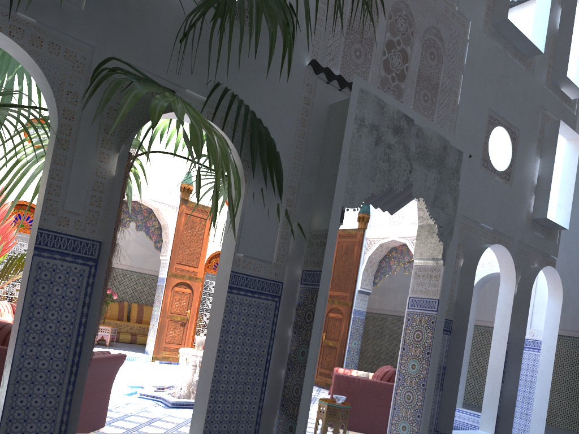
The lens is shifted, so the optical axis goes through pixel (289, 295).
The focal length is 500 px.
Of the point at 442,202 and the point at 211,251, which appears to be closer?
the point at 442,202

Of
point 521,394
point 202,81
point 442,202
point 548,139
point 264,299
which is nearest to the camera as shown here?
point 202,81

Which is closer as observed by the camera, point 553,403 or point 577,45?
point 577,45

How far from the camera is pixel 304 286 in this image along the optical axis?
10.3 feet

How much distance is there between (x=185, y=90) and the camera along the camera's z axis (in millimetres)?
2614

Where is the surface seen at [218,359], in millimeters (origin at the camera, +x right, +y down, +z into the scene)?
(-406, 369, 2834)

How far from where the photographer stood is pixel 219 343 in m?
2.83

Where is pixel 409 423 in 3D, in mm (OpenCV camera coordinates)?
(881, 941, 3630)

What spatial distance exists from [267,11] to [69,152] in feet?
3.62

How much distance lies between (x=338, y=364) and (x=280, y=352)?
14.6 feet

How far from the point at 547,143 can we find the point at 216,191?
408 centimetres

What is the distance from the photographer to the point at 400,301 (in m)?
9.74

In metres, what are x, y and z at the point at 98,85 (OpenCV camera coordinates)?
(-0.80, -0.87, 2.06)

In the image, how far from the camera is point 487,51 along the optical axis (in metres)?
4.25

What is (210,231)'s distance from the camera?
7907 mm

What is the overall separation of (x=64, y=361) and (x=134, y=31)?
5.37 ft

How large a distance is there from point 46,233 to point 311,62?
1901 mm

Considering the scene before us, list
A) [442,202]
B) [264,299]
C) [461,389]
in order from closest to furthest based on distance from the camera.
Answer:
[264,299] → [442,202] → [461,389]

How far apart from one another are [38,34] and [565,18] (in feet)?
16.4

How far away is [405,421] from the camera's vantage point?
366 cm

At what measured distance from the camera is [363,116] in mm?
3008

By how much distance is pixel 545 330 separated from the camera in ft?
16.9

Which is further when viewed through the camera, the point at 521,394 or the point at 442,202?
the point at 521,394
